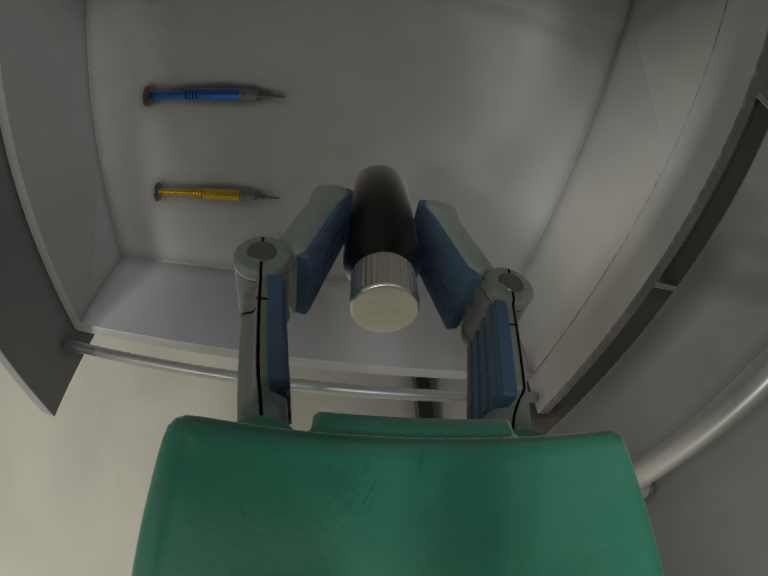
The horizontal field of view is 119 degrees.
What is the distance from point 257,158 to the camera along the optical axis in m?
0.283

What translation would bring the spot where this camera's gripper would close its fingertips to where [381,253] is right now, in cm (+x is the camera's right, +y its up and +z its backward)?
(0.0, -0.9, 2.2)

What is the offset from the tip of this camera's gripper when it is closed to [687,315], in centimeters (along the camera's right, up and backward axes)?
(13.9, -3.1, -0.4)

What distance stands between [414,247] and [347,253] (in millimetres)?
20

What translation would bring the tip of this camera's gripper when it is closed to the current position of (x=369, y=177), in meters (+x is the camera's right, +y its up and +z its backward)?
(-0.005, 0.024, -0.010)

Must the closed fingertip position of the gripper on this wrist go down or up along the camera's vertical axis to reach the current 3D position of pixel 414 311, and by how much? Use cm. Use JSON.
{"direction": "down", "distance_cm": 2.5}

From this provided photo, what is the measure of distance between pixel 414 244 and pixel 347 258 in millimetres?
21

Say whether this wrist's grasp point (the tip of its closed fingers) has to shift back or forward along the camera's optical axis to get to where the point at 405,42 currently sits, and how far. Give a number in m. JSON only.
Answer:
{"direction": "forward", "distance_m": 0.100}

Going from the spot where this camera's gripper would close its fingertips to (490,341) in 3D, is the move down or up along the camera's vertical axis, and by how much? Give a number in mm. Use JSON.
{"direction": "down", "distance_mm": 31}

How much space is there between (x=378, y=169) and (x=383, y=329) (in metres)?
0.068

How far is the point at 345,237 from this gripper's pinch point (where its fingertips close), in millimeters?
13

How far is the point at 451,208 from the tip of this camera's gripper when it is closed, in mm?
26

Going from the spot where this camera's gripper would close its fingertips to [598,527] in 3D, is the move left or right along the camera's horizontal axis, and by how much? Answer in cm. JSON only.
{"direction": "right", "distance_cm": 3.0}

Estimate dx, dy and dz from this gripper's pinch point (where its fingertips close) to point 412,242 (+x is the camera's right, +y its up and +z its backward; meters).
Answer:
(0.009, -0.005, 0.016)

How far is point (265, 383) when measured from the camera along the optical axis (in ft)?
0.216

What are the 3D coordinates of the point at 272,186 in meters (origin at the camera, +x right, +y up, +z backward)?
(-0.096, 0.087, -0.302)

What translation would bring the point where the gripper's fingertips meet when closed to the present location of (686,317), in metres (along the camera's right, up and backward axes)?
(0.139, -0.032, -0.004)

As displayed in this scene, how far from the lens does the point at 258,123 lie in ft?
0.862

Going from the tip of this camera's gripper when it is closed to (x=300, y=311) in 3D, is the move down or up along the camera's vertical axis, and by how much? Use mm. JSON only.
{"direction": "down", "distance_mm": 25}

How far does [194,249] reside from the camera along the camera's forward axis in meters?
0.341
